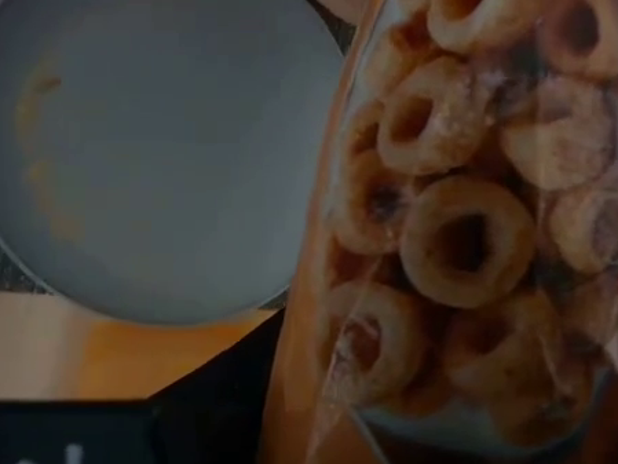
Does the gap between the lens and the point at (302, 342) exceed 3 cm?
Yes.
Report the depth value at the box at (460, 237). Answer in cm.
5.3 cm.
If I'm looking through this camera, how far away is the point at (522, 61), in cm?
5.4 cm.
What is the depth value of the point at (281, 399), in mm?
61 mm.
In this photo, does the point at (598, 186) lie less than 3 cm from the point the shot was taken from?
No.
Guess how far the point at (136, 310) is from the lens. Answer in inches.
13.6 in.
